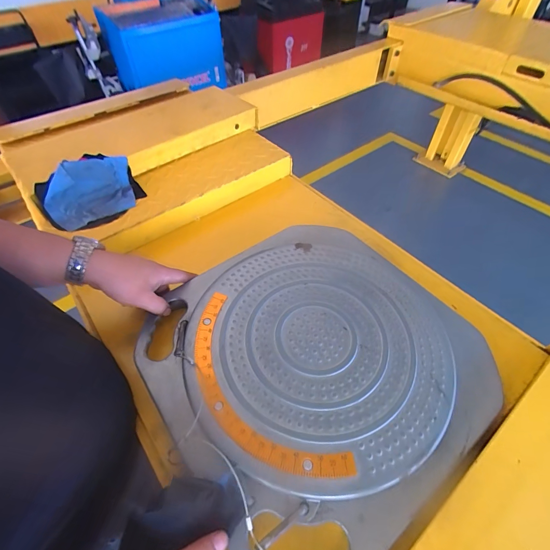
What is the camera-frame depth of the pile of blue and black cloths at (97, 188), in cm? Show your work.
Edge pixels: (43, 214), (130, 168)
Physical size parallel to the image plane: about 17.2 cm
Apparent size = sqrt((130 - 43)^2 + (214 - 168)^2) = 98 px
Focal length: about 310 px
Depth = focal length * physical size / apparent size = 310 * 17.2 / 98 = 54.4 cm
